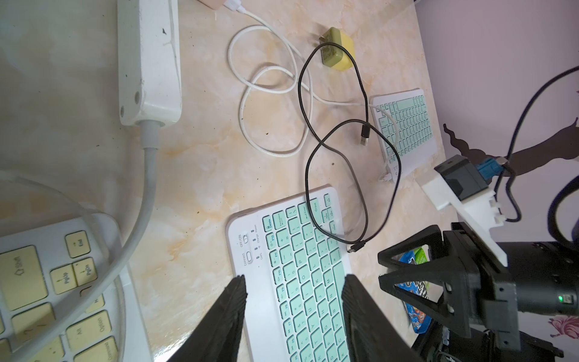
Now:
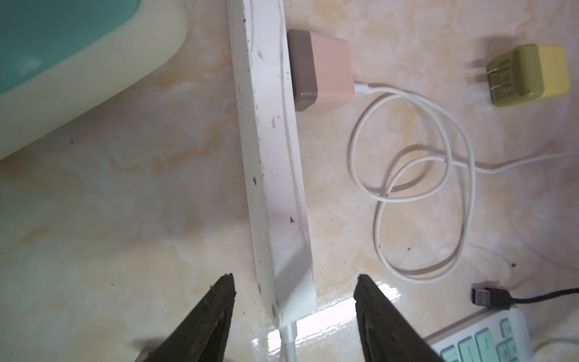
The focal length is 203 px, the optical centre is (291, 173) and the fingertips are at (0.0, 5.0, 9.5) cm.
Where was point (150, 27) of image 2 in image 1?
out of view
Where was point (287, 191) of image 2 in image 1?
[161, 9]
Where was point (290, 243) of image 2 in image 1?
[160, 47]
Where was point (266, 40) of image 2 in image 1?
out of view
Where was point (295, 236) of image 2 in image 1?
[166, 45]
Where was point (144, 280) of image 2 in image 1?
out of view
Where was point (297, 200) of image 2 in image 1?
[170, 21]
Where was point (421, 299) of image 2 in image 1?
[274, 171]
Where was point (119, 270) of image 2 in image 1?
out of view
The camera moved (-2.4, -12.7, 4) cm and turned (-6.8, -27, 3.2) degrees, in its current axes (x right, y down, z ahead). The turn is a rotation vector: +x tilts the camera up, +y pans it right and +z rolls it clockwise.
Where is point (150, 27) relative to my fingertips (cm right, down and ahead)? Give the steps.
Same point in image 1: out of view, so can't triangulate
Estimated depth ~ 11.0 cm
Right of the camera ~ -7.7 cm
Down from the camera ~ -7.5 cm
Offset = (right, down, depth) - fingertips = (-7.7, -7.5, 11.0) - (0.0, 5.0, 9.5) = (-7.7, -12.5, 1.5) cm
Is that point where the fingertips would close? no
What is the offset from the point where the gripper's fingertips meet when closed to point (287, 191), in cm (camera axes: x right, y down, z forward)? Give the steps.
Same point in image 1: (161, 9)
Lens distortion: small
Without the rotation = (161, 9) rotated by (6.8, 27, -3.2) degrees = (257, 4)
Disparity in y = 4 - 191 = -187 px
Pixels from centre = 4 - 173 = -169 px
Depth = (focal length * move down - pixels from centre * move ahead) / disparity = (203 * (-12.7) - (-169) * 4) / (-187) = (-2578.1 - (-676)) / (-187) = -1902.1 / (-187) = 10.2 cm
Right of the camera = (x - centre x) * depth / focal length = (287 - 291) * 10.2 / 203 = -0.2 cm
Down from the camera = (y - centre y) * depth / focal length = (191 - 173) * 10.2 / 203 = 0.9 cm
Offset = (right, down, depth) - fingertips = (-0.2, 0.9, 10.2) - (0.0, 5.0, 9.5) = (-0.2, -4.1, 0.7) cm
Is that point where the fingertips would close? no
